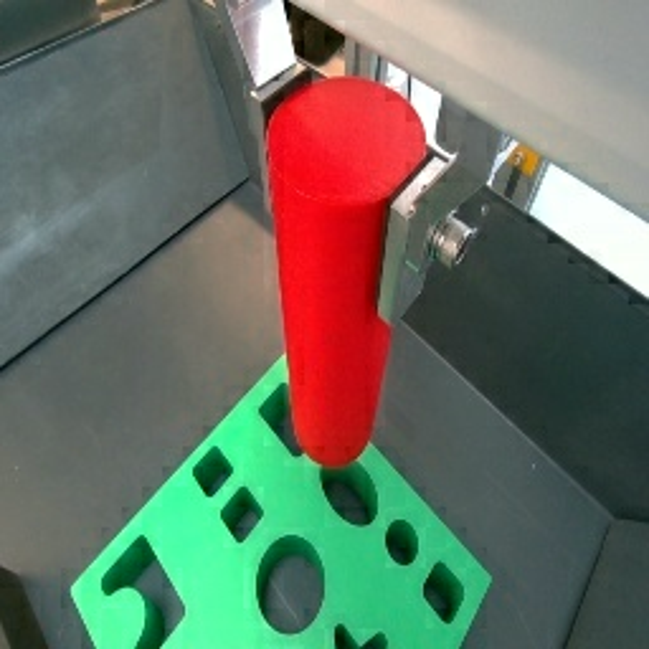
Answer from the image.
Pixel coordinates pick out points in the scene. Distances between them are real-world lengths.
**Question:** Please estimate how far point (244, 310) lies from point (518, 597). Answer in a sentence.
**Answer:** Point (244, 310) and point (518, 597) sit about 35.4 centimetres from each other.

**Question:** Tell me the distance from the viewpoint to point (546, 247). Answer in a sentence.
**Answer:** Point (546, 247) lies at roughly 31.5 centimetres from the camera.

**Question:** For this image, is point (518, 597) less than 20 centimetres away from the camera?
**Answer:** No.

